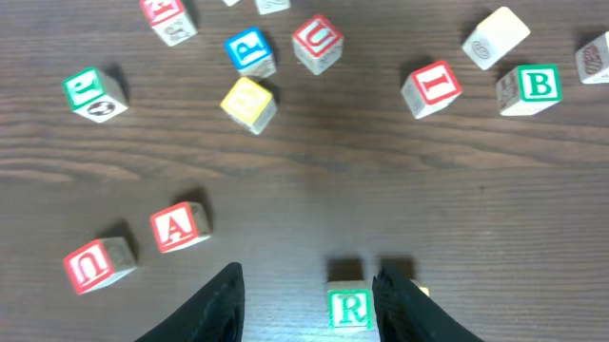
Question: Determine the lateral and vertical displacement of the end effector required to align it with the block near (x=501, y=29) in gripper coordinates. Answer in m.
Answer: right: 0.151 meters, up: 0.067 meters

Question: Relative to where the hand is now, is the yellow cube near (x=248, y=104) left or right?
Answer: left

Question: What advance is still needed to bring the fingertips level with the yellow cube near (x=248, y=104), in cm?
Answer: 16.8 centimeters

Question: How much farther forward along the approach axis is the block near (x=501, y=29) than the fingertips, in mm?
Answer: 190 millimeters

